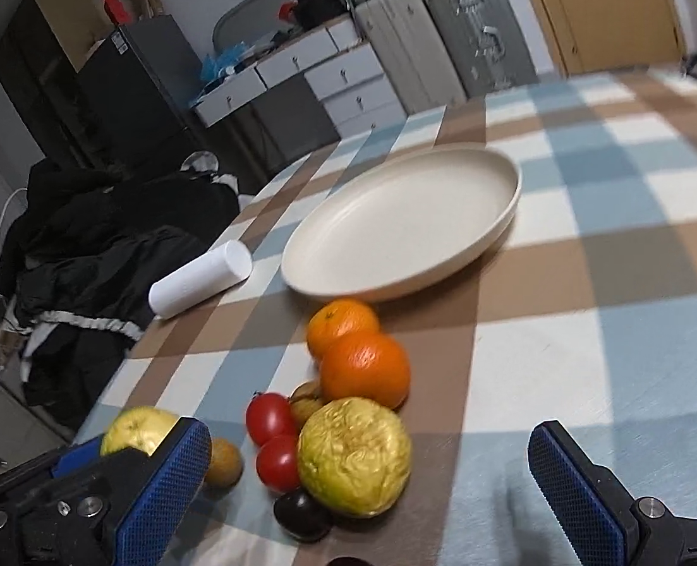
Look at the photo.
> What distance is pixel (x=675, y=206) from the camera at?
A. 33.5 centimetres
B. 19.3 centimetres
B. 19.3 centimetres
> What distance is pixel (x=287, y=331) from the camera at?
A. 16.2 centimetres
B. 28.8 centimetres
B. 28.8 centimetres
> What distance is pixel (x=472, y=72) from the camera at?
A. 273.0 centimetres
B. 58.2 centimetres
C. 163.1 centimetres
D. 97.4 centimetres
C. 163.1 centimetres
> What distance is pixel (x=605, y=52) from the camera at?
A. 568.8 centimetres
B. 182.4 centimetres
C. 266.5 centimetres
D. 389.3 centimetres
B. 182.4 centimetres
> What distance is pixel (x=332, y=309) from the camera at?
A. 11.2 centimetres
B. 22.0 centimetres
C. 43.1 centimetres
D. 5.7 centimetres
B. 22.0 centimetres
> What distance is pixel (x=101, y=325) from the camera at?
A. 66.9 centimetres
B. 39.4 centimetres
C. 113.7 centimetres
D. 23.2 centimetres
A. 66.9 centimetres
